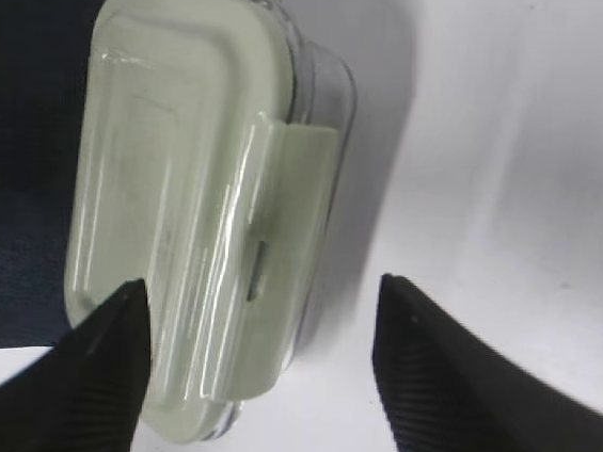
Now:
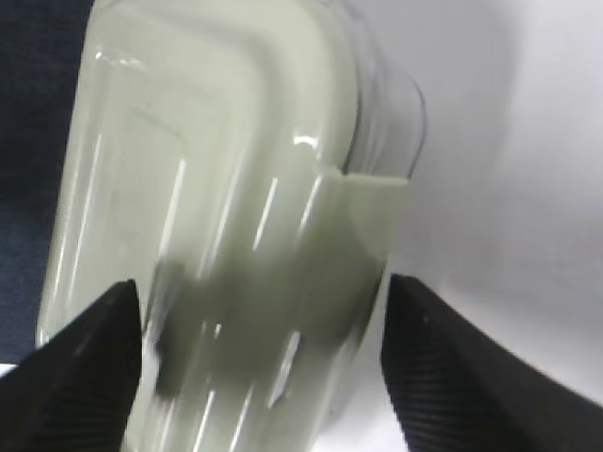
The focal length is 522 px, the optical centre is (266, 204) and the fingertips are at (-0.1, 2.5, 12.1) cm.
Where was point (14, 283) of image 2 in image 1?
[35, 264]
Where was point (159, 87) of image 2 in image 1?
[152, 77]
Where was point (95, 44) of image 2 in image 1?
[101, 48]
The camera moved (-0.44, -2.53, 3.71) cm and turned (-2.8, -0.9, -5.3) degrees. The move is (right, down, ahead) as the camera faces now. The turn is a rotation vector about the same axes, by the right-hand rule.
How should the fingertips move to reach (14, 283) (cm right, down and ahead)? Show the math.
Same point in image 1: (35, 264)
Lens distortion: small
Without the rotation = (35, 264) rotated by (2.8, 0.9, 5.3) degrees = (42, 217)
Disparity in y = 217 - 283 = -66 px
Pixels from centre = 217 - 204 = 13 px
Depth = (focal length * move down - pixels from centre * move ahead) / disparity = (522 * (-2.53) - 13 * 3.71) / (-66) = (-1320.66 - 48.23) / (-66) = -1368.89 / (-66) = 20.7 cm
Right of the camera = (x - centre x) * depth / focal length = (14 - 266) * 20.7 / 522 = -10.0 cm
Down from the camera = (y - centre y) * depth / focal length = (283 - 204) * 20.7 / 522 = 3.1 cm
From the fingertips = (right, down, depth) - fingertips = (-10.0, 3.1, 20.7) - (-0.1, 2.5, 12.1) = (-9.9, 0.6, 8.6) cm
Between the fingers? no
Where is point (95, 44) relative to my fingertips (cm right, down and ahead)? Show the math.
Same point in image 1: (101, 48)
Lens distortion: small
Without the rotation = (101, 48) rotated by (2.8, 0.9, 5.3) degrees = (124, 6)
Disparity in y = 6 - 44 = -38 px
Pixels from centre = 6 - 204 = -198 px
Depth = (focal length * move down - pixels from centre * move ahead) / disparity = (522 * (-2.53) - (-198) * 3.71) / (-38) = (-1320.66 - (-734.58)) / (-38) = -586.08 / (-38) = 15.4 cm
Right of the camera = (x - centre x) * depth / focal length = (95 - 266) * 15.4 / 522 = -5.0 cm
Down from the camera = (y - centre y) * depth / focal length = (44 - 204) * 15.4 / 522 = -4.7 cm
From the fingertips = (right, down, depth) - fingertips = (-5.0, -4.7, 15.4) - (-0.1, 2.5, 12.1) = (-4.9, -7.2, 3.3) cm
Between the fingers? no
